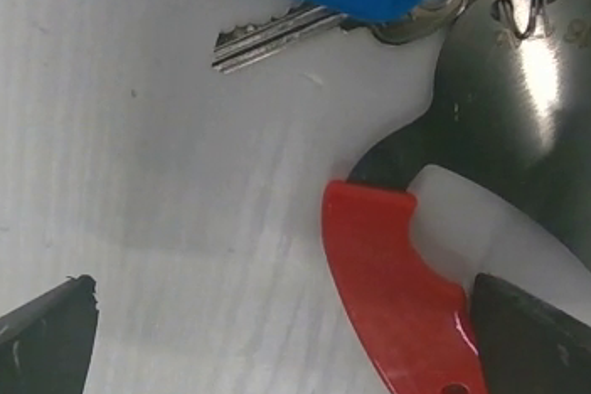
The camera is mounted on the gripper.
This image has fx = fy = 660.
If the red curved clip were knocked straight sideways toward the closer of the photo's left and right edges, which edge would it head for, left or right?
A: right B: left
A: right
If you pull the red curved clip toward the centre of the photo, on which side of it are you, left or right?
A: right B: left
B: left
